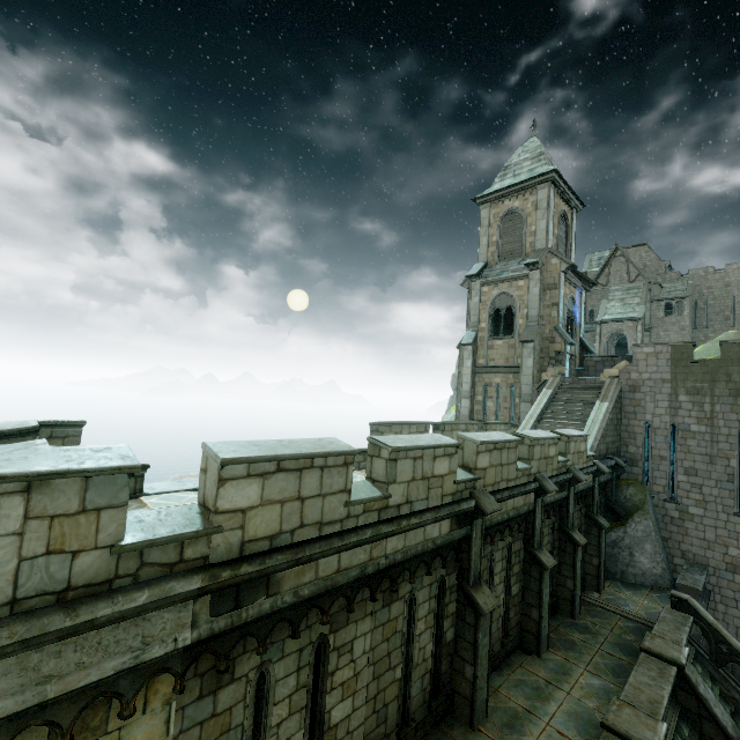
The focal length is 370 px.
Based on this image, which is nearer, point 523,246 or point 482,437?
point 482,437

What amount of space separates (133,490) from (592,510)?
15.6 metres

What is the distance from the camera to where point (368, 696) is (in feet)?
21.1

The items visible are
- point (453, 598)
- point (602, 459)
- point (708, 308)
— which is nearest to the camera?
point (453, 598)

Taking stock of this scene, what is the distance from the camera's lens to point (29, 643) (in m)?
3.21

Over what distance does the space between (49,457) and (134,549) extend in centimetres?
124

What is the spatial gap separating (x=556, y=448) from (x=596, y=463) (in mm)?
4104

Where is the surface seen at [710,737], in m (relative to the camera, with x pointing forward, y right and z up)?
(8.79, 8.09, -8.72)

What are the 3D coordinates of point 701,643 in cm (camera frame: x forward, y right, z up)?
(1218, 1090, -900)

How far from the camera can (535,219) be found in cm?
2416

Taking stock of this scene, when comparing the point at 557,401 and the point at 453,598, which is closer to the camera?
the point at 453,598

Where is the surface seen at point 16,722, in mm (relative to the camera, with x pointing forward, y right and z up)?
(3346, -3194, -3184)

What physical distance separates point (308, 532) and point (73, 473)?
9.73ft

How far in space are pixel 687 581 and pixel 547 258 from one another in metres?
17.7

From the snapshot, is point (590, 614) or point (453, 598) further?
point (590, 614)

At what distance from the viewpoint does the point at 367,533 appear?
5.91m

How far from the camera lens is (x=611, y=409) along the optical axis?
17359mm

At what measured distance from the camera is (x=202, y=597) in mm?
4301

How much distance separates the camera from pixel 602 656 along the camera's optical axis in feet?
34.3

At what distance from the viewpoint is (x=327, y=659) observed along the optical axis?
5820 millimetres

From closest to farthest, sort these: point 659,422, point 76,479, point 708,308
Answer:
point 76,479 → point 659,422 → point 708,308

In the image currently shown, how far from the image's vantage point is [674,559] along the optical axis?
16469 mm

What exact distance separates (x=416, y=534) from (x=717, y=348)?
42.5 m
